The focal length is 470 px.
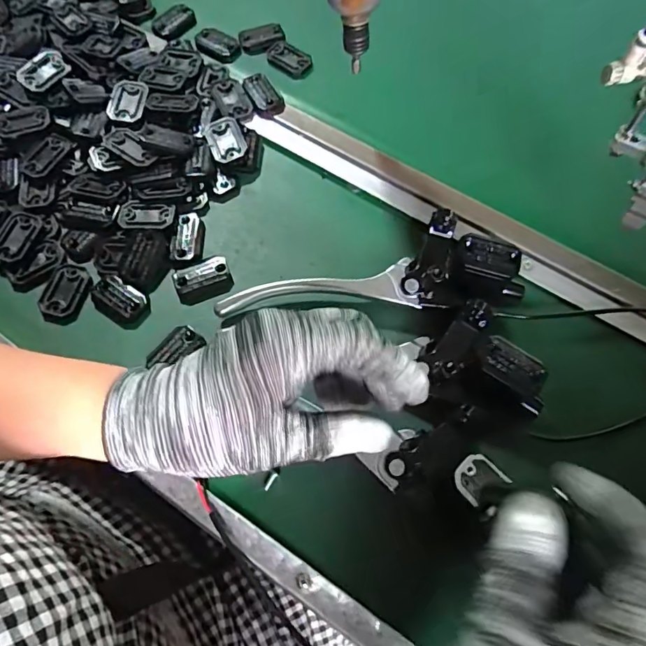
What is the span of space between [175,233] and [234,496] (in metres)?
0.198

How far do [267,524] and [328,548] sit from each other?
1.59 inches

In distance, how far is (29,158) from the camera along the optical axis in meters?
0.380

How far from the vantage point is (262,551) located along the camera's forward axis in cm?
28.6

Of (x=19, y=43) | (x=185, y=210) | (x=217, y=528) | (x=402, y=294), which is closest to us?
(x=217, y=528)

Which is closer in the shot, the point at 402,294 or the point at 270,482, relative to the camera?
the point at 270,482

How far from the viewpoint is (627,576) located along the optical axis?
0.167 m

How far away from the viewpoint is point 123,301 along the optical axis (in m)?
0.346

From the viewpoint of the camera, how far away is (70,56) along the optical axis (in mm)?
400

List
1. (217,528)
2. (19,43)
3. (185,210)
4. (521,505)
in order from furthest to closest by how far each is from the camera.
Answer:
1. (19,43)
2. (185,210)
3. (217,528)
4. (521,505)

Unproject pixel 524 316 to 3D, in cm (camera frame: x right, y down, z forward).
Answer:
(14.3, -0.5, 33.7)

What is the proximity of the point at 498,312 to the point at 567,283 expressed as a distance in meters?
0.067

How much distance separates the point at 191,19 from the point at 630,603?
53.6 cm

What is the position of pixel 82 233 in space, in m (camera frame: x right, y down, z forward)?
(-0.185, -0.069, 0.366)

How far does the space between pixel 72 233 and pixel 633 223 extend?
386mm

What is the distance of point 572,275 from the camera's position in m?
0.357

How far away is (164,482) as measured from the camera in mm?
302

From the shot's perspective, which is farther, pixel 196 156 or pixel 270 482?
pixel 196 156

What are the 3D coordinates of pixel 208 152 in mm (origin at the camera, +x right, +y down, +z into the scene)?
(-93, -138, 384)

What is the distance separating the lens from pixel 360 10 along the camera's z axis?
30.3cm

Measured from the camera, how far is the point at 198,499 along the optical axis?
29.4 cm

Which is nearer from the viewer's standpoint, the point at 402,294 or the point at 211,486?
the point at 211,486
